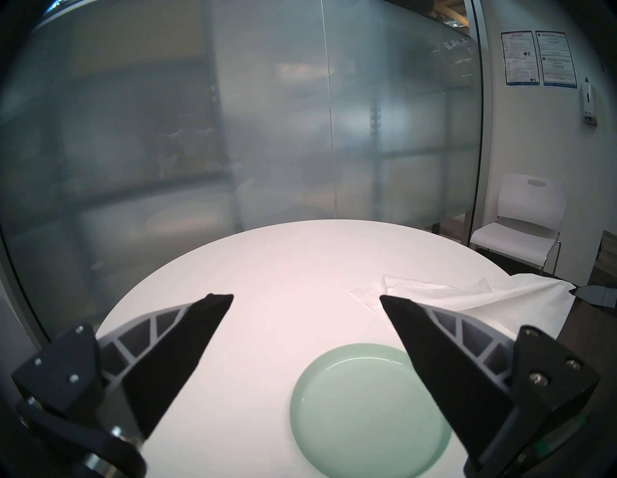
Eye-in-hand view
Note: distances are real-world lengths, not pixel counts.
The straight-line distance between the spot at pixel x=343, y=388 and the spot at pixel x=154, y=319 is 28.8cm.
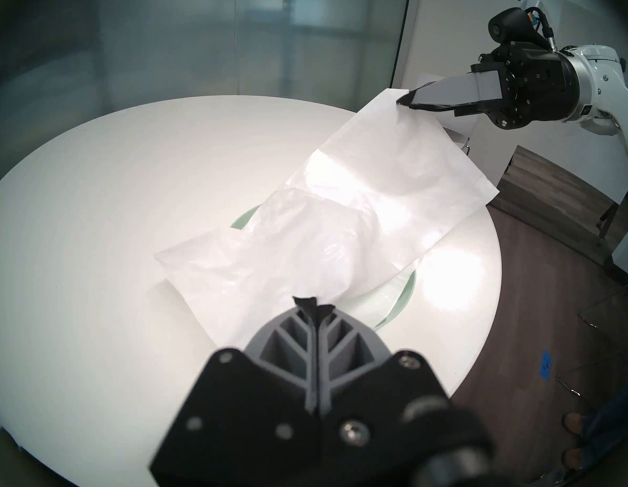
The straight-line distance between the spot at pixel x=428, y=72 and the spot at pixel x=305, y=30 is 120.9cm.
